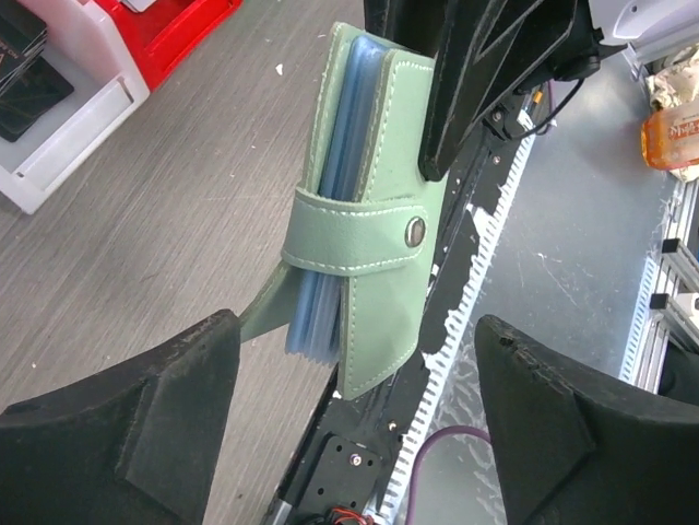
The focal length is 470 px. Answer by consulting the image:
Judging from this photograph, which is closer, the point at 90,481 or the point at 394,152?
the point at 90,481

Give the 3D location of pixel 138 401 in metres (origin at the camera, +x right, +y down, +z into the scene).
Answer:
(-0.037, 0.024, 0.083)

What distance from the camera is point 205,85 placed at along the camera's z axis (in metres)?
0.406

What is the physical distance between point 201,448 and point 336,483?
0.363 meters

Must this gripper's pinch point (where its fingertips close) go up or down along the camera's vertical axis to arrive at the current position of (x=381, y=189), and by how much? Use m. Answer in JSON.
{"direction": "up", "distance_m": 0.039}

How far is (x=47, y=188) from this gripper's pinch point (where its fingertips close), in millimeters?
263

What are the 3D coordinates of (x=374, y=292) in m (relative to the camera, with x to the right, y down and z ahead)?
(0.008, 0.009, 0.141)

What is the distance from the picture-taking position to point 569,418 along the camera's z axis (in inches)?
3.13

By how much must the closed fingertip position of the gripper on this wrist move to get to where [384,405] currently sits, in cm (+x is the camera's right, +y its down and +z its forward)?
(3.4, 12.6, 32.7)

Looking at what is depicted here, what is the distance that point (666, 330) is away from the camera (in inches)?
32.10

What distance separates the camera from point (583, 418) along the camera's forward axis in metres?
0.075

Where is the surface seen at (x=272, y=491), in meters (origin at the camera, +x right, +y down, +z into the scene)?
(-0.067, 0.200, 0.411)

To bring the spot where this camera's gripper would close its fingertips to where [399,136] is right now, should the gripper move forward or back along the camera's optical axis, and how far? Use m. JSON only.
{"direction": "back", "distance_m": 0.022}

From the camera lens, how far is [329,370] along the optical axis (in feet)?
1.475

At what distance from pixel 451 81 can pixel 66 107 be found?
32.1 cm

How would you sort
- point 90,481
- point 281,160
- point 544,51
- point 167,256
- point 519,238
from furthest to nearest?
point 519,238, point 281,160, point 167,256, point 544,51, point 90,481

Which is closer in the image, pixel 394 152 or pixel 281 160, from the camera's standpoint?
pixel 394 152

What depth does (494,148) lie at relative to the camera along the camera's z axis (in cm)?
59.7

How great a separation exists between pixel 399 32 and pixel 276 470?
1.241ft

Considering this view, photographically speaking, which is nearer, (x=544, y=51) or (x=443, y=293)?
(x=544, y=51)

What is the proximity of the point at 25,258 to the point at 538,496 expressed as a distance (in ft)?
1.163

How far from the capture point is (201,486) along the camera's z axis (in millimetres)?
114

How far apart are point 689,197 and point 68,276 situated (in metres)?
1.056

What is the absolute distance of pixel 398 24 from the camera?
145 mm

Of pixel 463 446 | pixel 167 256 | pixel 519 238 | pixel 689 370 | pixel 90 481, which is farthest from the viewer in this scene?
pixel 689 370

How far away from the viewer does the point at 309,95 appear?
0.461 metres

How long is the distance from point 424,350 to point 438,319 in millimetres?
39
